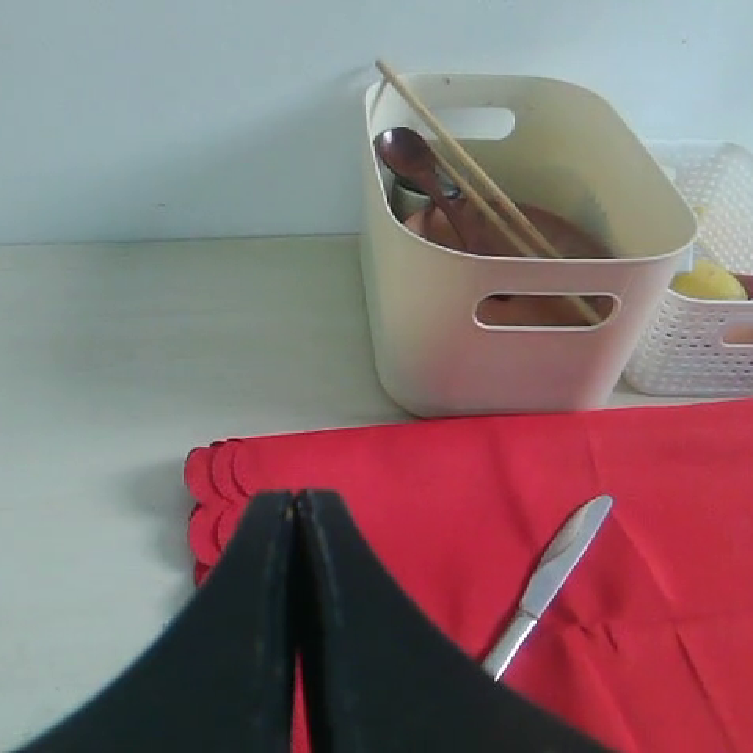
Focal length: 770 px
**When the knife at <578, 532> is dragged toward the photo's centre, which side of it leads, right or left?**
Left

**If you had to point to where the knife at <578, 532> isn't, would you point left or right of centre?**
Left

